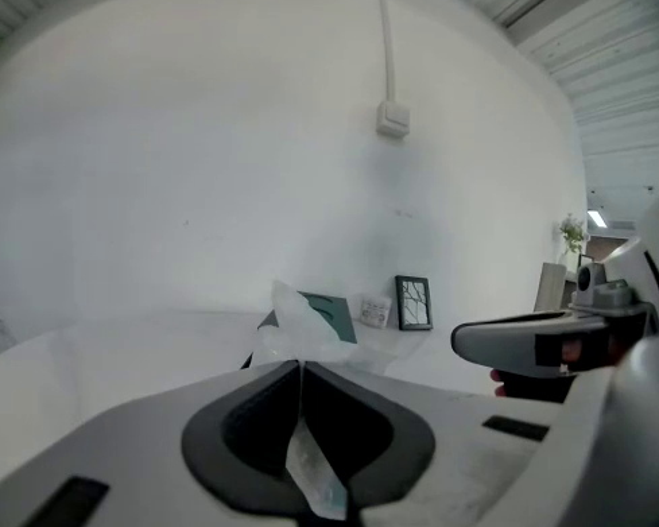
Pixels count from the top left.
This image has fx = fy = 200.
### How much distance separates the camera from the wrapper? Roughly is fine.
12 cm

